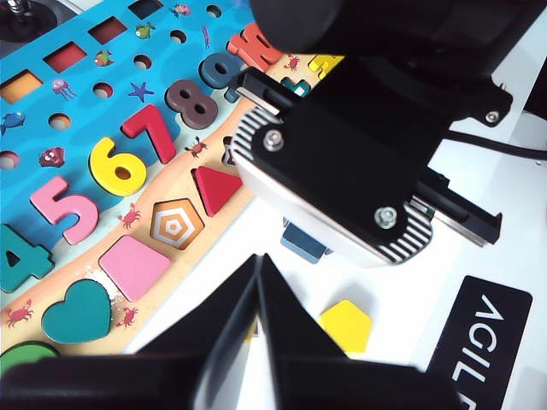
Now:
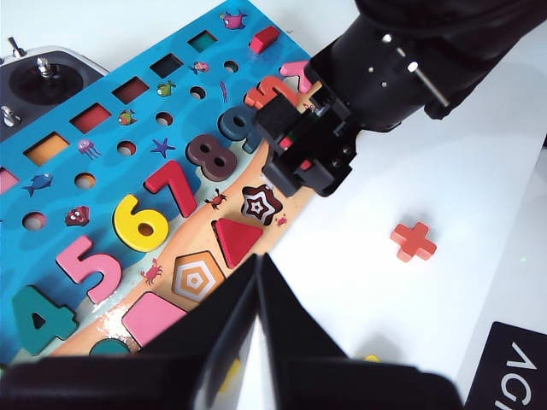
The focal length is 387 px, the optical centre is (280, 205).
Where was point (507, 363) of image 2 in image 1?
[476, 314]
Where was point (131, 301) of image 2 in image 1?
[108, 243]
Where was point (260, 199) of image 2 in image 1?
hidden
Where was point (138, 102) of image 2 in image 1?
[116, 43]
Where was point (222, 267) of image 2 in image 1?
[202, 215]
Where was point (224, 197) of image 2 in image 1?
[204, 146]
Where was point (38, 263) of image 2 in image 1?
[12, 202]
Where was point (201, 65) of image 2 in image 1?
[182, 8]
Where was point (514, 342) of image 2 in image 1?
[483, 295]
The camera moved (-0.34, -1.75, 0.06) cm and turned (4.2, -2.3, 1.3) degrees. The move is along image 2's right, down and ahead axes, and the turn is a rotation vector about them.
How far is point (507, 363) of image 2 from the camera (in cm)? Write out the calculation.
In image 1: (476, 314)
Lens distortion: small
With the camera's turn undone = (476, 314) rotated by (-4.2, 2.3, -1.3) degrees = (504, 343)
Shift in y = 343 - 363 = -20 px
Pixels from centre = 343 - 205 = 138 px
Depth = (focal length · move down - pixels from centre · move ahead) / shift = (387 · (-1.75) - 138 · 0.06) / (-20) = (-677.25 - 8.28) / (-20) = -685.53 / (-20) = 34.3 cm
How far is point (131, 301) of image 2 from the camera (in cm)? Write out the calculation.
In image 1: (108, 243)
Lens distortion: small
With the camera's turn undone = (108, 243) rotated by (-4.2, 2.3, -1.3) degrees = (126, 275)
Shift in y = 275 - 301 = -26 px
Pixels from centre = 275 - 205 = 70 px
Depth = (focal length · move down - pixels from centre · move ahead) / shift = (387 · (-1.75) - 70 · 0.06) / (-26) = (-677.25 - 4.2) / (-26) = -681.45 / (-26) = 26.2 cm
